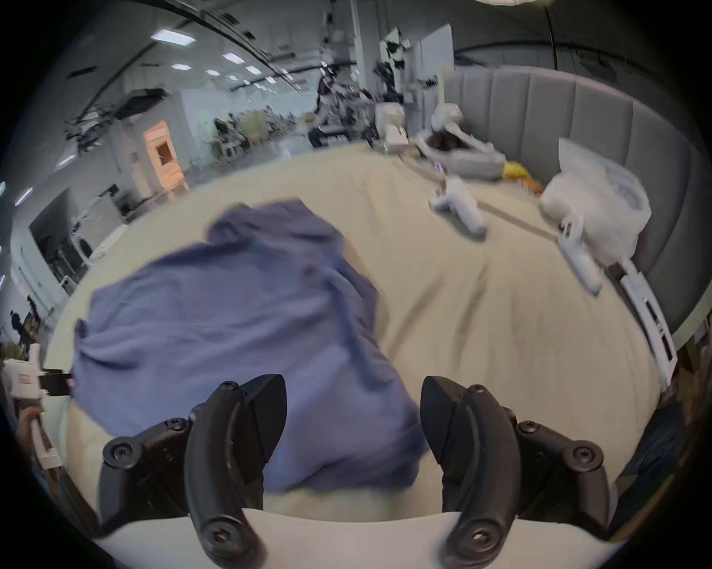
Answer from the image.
Prompt: depth of the shirt at 238,330
(a) 0.41 meters
(b) 0.90 meters
(c) 1.95 meters
(d) 0.19 meters
Response: d

Prompt: Pick the nearer of point 417,375 and point 366,152.
(a) point 366,152
(b) point 417,375
Response: b

Prompt: what is distance between point 411,110 and the shirt at 238,330
(a) 4.12 meters
(b) 7.41 meters
(c) 13.32 meters
(d) 23.95 meters
Response: a

Prompt: Need to know if point 411,110 is further from the camera than point 227,279.
(a) No
(b) Yes
Response: b

Prompt: Between point 429,177 and point 307,303, which is at greater depth?
(a) point 429,177
(b) point 307,303
Response: a

